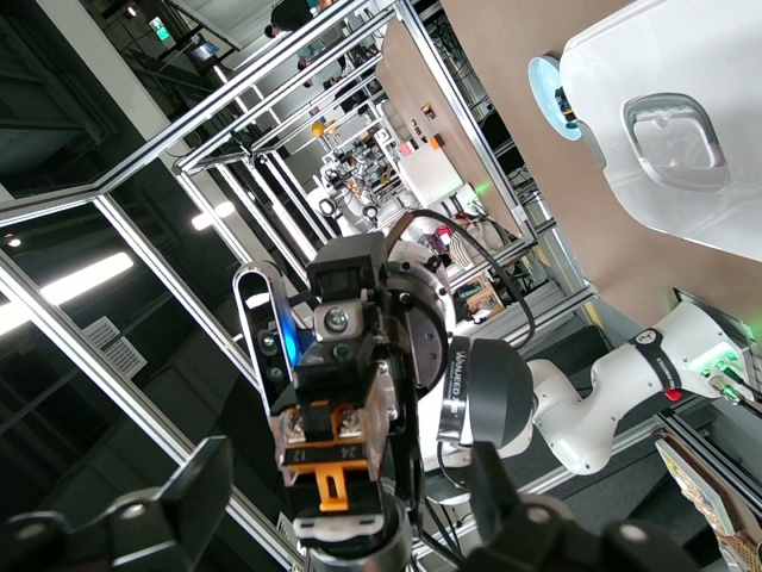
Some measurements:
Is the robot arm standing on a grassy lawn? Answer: No, it's indoors.
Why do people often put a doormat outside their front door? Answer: They use it to wipe dirt off their shoes before going inside.
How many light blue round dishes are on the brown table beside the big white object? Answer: There is one light blue round dish.
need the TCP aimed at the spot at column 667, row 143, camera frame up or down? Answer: In the wrist camera frame, the gripper points at the spot at column 667, row 143 by going up.
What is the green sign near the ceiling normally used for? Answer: It is normally used to show people the way to an exit.
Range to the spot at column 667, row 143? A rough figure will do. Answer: The estimated depth of the spot at column 667, row 143 from the camera is 16 inches.
